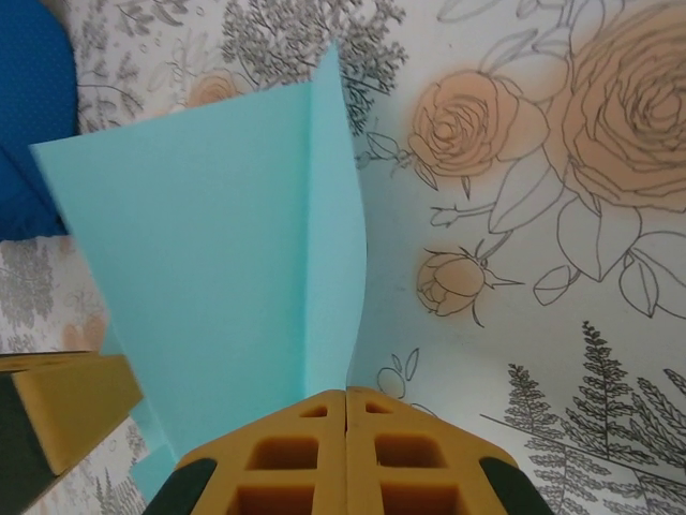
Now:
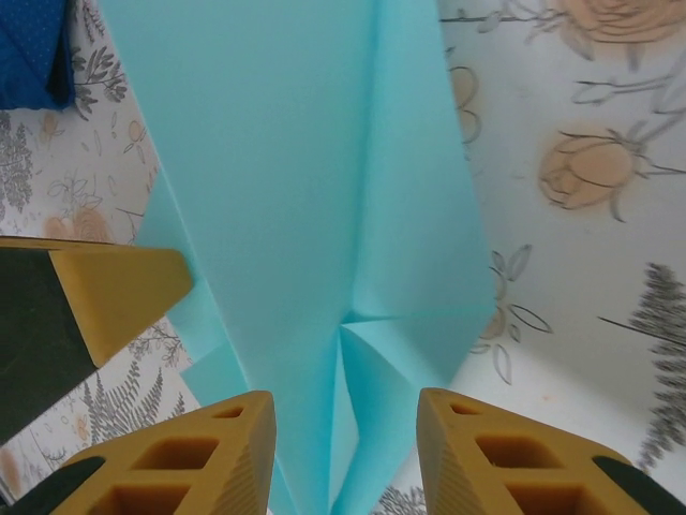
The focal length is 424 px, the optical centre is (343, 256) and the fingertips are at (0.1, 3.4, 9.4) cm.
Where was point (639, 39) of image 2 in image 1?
[468, 173]
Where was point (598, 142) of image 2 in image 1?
[454, 258]
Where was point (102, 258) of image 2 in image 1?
[60, 373]
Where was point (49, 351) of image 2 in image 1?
[13, 464]
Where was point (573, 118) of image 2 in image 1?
[433, 238]
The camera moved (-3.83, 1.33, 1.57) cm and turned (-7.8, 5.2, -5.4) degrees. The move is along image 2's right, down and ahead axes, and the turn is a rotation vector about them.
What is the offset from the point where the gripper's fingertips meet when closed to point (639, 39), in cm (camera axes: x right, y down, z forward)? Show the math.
In image 1: (468, 173)
Lens distortion: small
Corrected for the turn = (468, 173) rotated by (7.8, -5.2, 5.4) degrees = (441, 125)
Parallax in x = 441 − 639 = -198 px
Pixels from centre = 441 − 343 = 98 px
Depth = (focal length × move right − pixels from centre × move ahead) ÷ parallax = (424 × (-3.83) − 98 × 1.57) ÷ (-198) = (-1623.92 − 153.86) ÷ (-198) = -1777.78 ÷ (-198) = 9.0 cm
Right of the camera = (x − centre x) × depth ÷ focal length = (639 − 343) × 9.0 ÷ 424 = 6.3 cm
Down from the camera = (y − centre y) × depth ÷ focal length = (39 − 256) × 9.0 ÷ 424 = -4.6 cm
Offset = (right, down, depth) − fingertips = (6.3, -4.6, 9.0) − (0.1, 3.4, 9.4) = (6.2, -8.0, -0.4) cm
If I closed now, would that point be between the fingertips? no
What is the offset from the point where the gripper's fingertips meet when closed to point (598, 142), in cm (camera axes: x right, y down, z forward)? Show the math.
In image 1: (454, 258)
Lens distortion: small
Corrected for the turn = (454, 258) rotated by (7.8, -5.2, 5.4) degrees = (416, 209)
Parallax in x = 416 − 598 = -182 px
Pixels from centre = 416 − 343 = 73 px
Depth = (focal length × move right − pixels from centre × move ahead) ÷ parallax = (424 × (-3.83) − 73 × 1.57) ÷ (-182) = (-1623.92 − 114.61) ÷ (-182) = -1738.53 ÷ (-182) = 9.6 cm
Right of the camera = (x − centre x) × depth ÷ focal length = (598 − 343) × 9.6 ÷ 424 = 5.8 cm
Down from the camera = (y − centre y) × depth ÷ focal length = (142 − 256) × 9.6 ÷ 424 = -2.6 cm
Offset = (right, down, depth) − fingertips = (5.8, -2.6, 9.6) − (0.1, 3.4, 9.4) = (5.7, -6.0, 0.2) cm
If I closed now, would that point be between the fingertips? no
